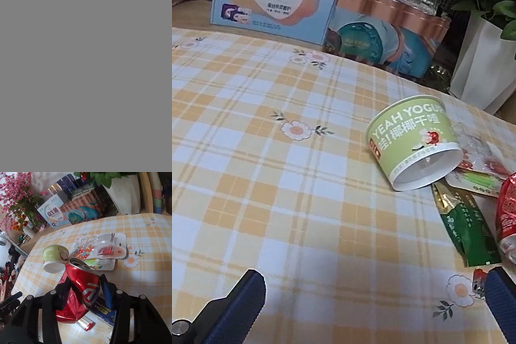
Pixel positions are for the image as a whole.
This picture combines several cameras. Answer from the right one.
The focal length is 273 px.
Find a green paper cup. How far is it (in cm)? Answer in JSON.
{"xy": [412, 143], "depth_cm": 21.4}
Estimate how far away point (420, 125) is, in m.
0.22
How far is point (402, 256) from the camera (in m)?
0.22
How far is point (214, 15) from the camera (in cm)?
42.2
